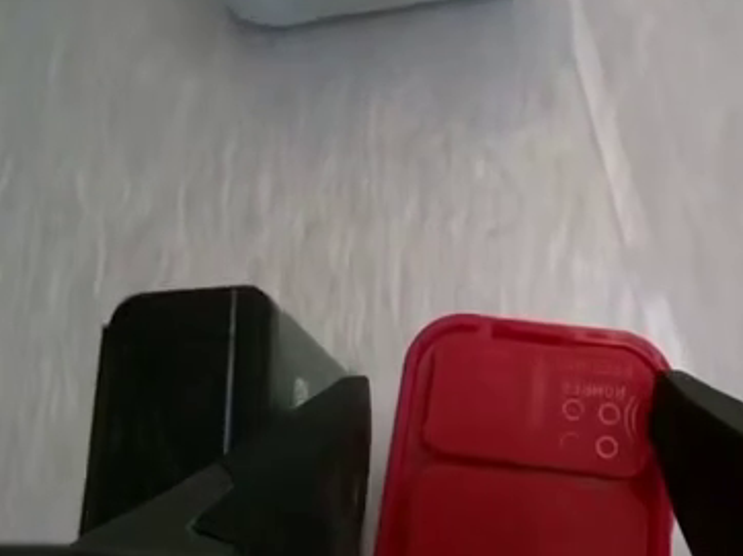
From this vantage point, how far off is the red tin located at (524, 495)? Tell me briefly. Estimated at 108 mm.
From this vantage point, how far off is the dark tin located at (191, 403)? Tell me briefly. Estimated at 114 mm.
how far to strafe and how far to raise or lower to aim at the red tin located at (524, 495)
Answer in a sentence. Translate 0 mm right and 13 mm down.
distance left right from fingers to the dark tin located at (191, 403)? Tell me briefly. Around 56 mm left.
